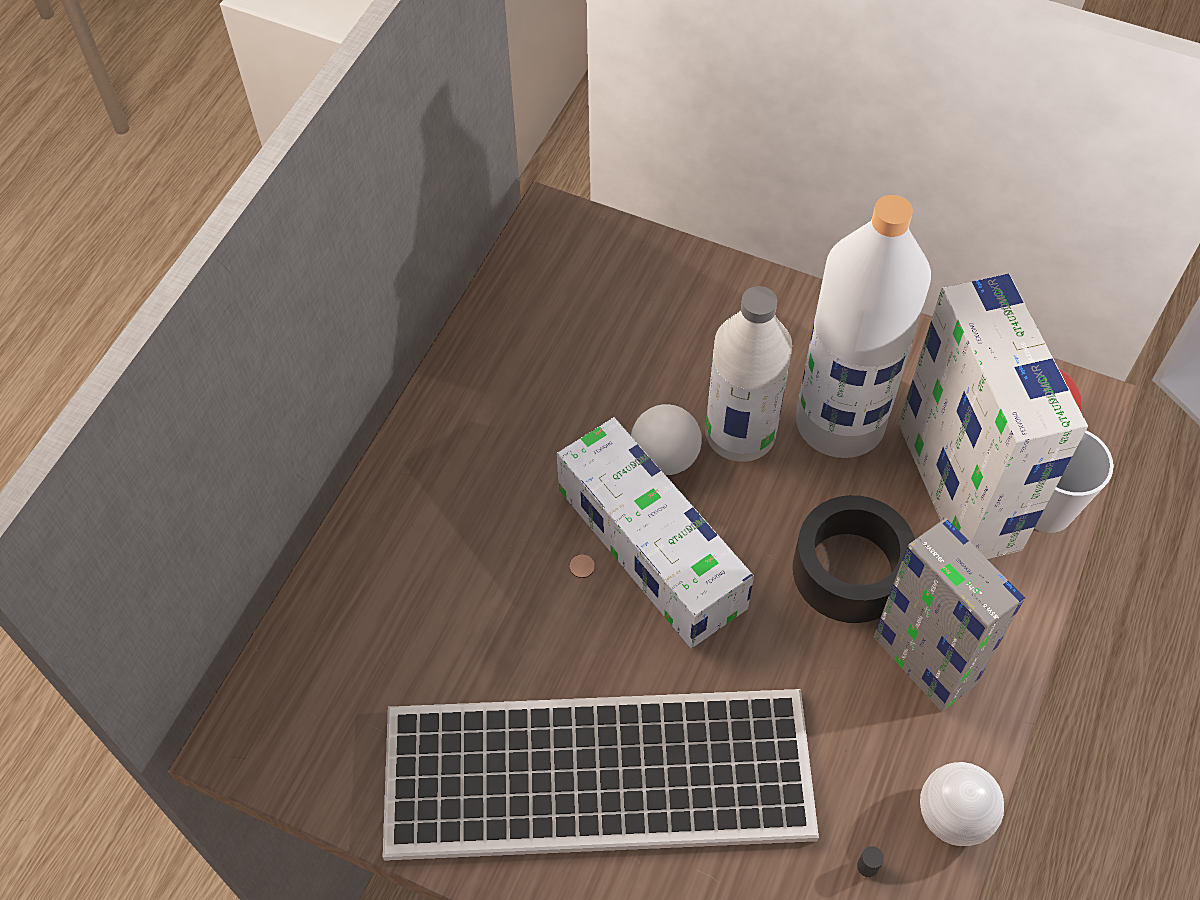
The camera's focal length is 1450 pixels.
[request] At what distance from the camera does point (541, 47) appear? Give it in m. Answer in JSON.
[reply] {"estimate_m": 2.60}
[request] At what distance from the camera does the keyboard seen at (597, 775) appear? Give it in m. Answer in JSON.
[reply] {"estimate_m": 1.22}
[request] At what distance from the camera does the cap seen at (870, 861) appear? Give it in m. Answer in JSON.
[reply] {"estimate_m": 1.16}
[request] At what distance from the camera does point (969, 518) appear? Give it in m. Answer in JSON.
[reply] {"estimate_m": 1.28}
